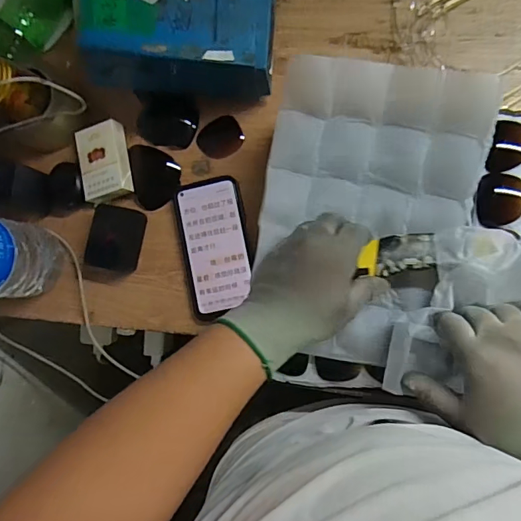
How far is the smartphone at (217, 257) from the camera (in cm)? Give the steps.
Opposite edges: (201, 180), (224, 313)
Physical size across the view ≈ 16.0 cm
Apparent size = √((224 - 201)² + (313 - 180)²) = 135 px
Focal length ≈ 450 px
Depth = focal length × physical size / apparent size = 450 × 16.0 / 135 = 53.3 cm
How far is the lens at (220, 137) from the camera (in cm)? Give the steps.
Opposite edges: (200, 150), (240, 126)
Physical size across the view ≈ 5.7 cm
Apparent size = √((240 - 200)² + (150 - 126)²) = 47 px
Depth = focal length × physical size / apparent size = 450 × 5.7 / 47 = 54.6 cm
